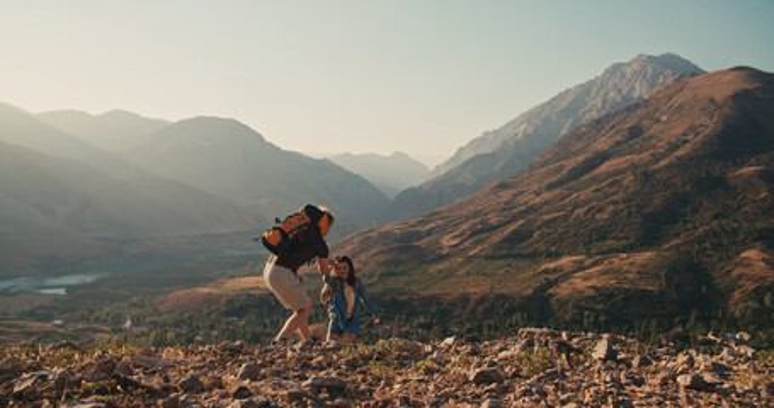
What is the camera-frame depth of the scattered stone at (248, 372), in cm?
742.2
